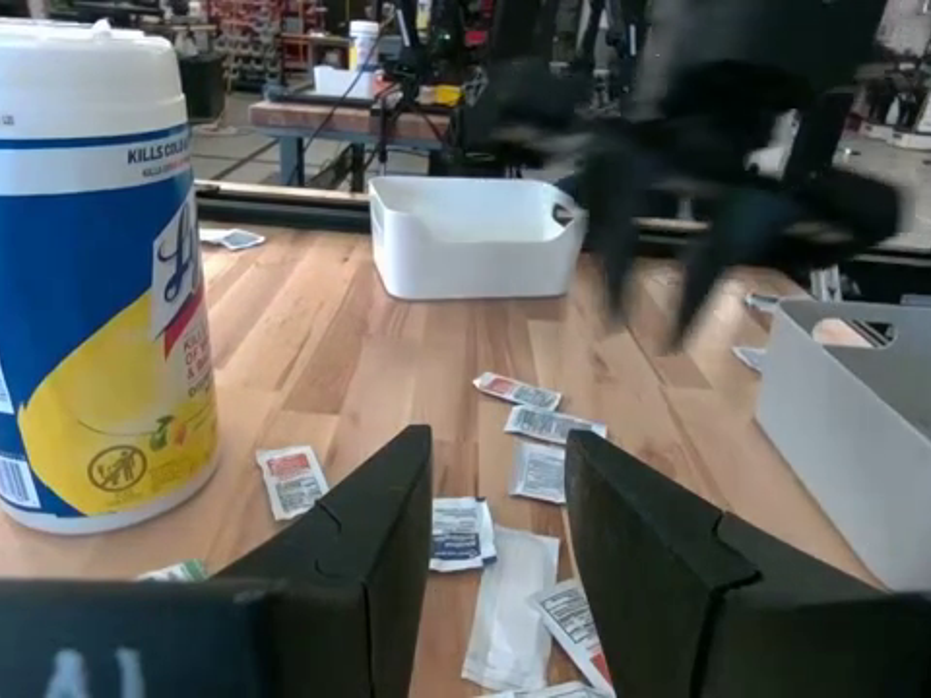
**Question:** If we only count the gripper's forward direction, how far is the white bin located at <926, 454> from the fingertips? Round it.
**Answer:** About 14 centimetres.

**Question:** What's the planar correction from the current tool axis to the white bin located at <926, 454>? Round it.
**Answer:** You'd move 19 centimetres to the right and 8 centimetres down.

